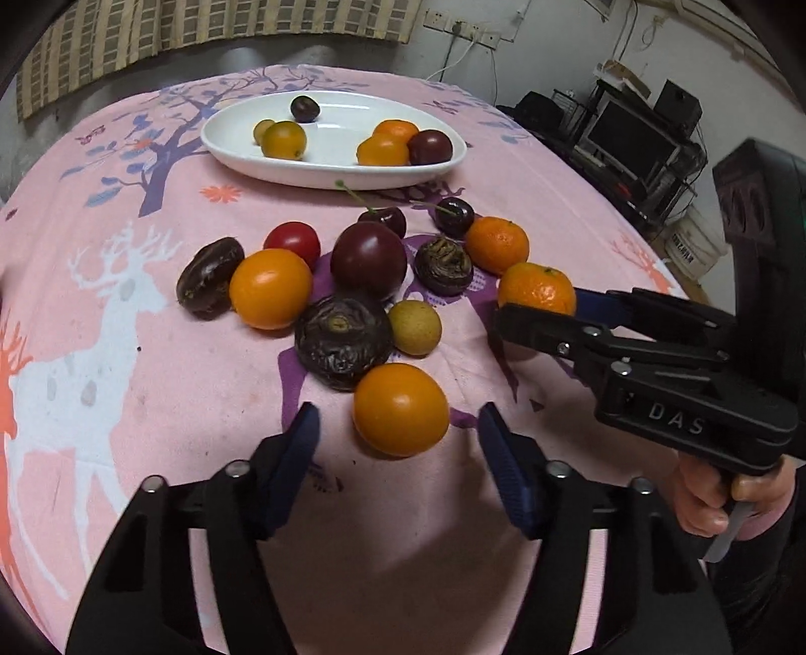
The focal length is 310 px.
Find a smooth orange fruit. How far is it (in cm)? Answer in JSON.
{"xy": [401, 412], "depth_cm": 10.3}
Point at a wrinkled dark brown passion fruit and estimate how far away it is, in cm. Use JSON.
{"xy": [342, 335], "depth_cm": 12.5}
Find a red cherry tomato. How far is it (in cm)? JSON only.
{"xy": [297, 237], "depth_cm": 14.8}
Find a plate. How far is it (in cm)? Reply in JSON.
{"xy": [348, 119], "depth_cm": 30.5}
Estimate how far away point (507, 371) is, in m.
0.159
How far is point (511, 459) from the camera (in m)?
0.080
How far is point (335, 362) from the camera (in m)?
0.118
